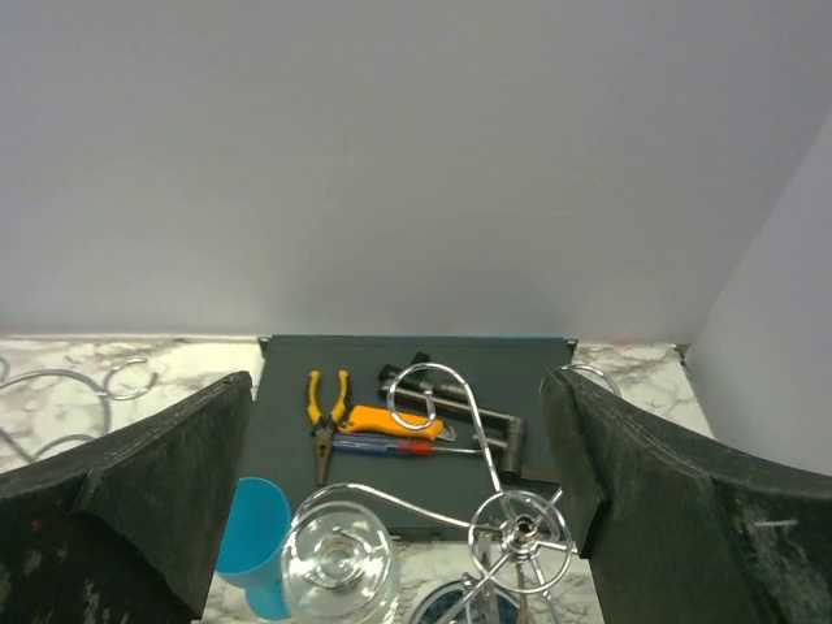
Fingertips: closer than 13 inches to the blue cup @ 261,514?
a) No b) Yes
Answer: a) No
